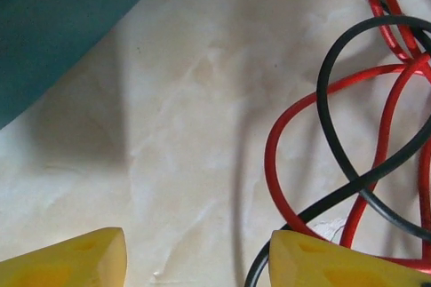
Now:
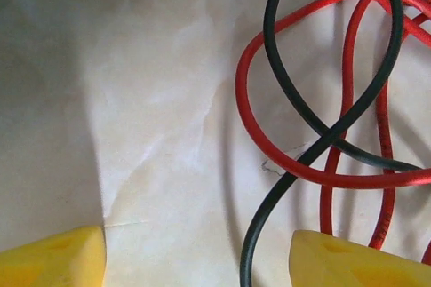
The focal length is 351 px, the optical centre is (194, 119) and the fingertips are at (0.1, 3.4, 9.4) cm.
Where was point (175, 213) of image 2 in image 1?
[223, 274]
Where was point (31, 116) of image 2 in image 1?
[99, 174]
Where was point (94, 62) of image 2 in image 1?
[157, 126]
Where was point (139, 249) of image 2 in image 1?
out of view
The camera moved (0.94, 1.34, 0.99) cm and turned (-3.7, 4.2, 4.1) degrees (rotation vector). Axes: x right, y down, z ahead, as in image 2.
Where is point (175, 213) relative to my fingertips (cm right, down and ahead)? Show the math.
Same point in image 1: (223, 274)
Lens distortion: small
Corrected for the turn = (223, 274) rotated by (3.7, -4.2, -4.1) degrees = (207, 246)
Disparity in y = 246 - 213 = 33 px
Pixels from centre = 246 - 119 = 127 px
Depth = (focal length * move down - pixels from centre * move ahead) / disparity = (351 * 1.34 - 127 * 0.99) / 33 = (470.34 - 125.73) / 33 = 344.61 / 33 = 10.4 cm
Right of the camera = (x - centre x) * depth / focal length = (175 - 194) * 10.4 / 351 = -0.6 cm
Down from the camera = (y - centre y) * depth / focal length = (213 - 119) * 10.4 / 351 = 2.8 cm
Offset = (right, down, depth) - fingertips = (-0.6, 2.8, 10.4) - (0.1, 3.4, 9.4) = (-0.7, -0.6, 1.0) cm
Would the fingertips close on that exact spot? maybe
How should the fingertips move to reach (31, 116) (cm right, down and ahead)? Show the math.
Same point in image 1: (99, 174)
Lens distortion: small
Corrected for the turn = (99, 174) rotated by (3.7, -4.2, -4.1) degrees = (75, 160)
Disparity in x = 75 - 31 = 44 px
Pixels from centre = 75 - 194 = -119 px
Depth = (focal length * move right - pixels from centre * move ahead) / disparity = (351 * 0.94 - (-119) * 0.99) / 44 = (329.94 - (-117.81)) / 44 = 447.75 / 44 = 10.2 cm
Right of the camera = (x - centre x) * depth / focal length = (31 - 194) * 10.2 / 351 = -4.7 cm
Down from the camera = (y - centre y) * depth / focal length = (116 - 119) * 10.2 / 351 = -0.1 cm
Offset = (right, down, depth) - fingertips = (-4.7, -0.1, 10.2) - (0.1, 3.4, 9.4) = (-4.8, -3.5, 0.8) cm
Would the fingertips close on that exact spot? no
